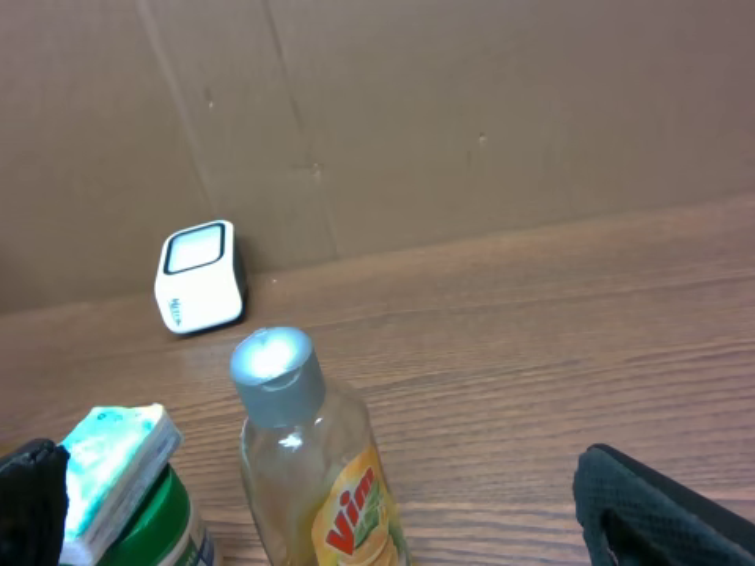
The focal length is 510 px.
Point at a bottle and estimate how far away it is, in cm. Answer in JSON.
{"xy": [313, 477], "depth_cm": 18.6}
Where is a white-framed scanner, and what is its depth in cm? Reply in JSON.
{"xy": [202, 272], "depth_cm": 55.1}
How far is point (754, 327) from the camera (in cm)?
35.6
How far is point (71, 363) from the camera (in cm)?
59.0
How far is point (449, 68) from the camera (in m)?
0.528
